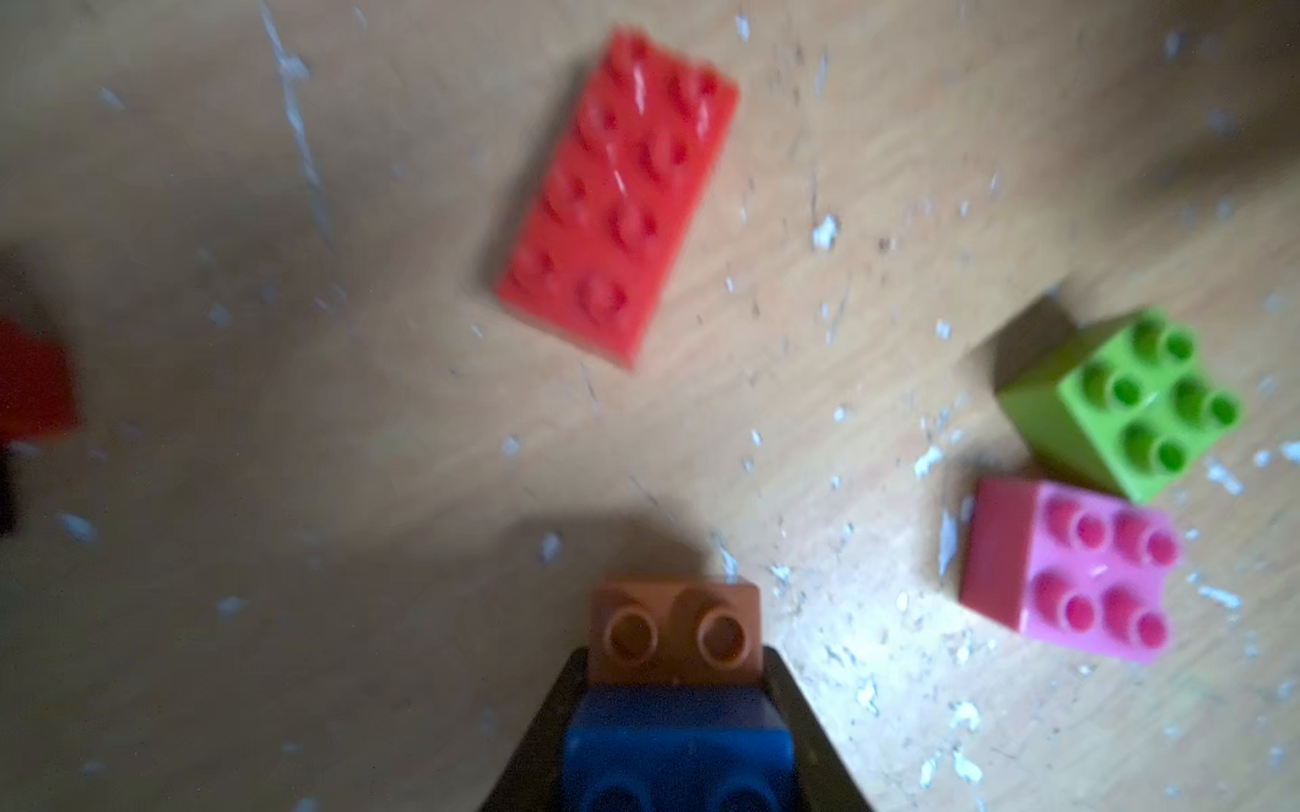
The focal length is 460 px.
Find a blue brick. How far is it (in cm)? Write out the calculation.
Pixel: (665, 748)
Opposite edges: (565, 749), (793, 749)
Size in pixels = 793 - 565 = 228 px
Physical size ≈ 3.2 cm
Distance = focal length × physical size / size in pixels = 460 × 3.2 / 228 = 6.5 cm
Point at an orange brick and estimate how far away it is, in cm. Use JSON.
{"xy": [674, 633], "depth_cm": 8.3}
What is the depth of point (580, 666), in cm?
8.6
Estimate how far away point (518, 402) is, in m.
0.11
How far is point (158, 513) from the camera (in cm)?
10.6
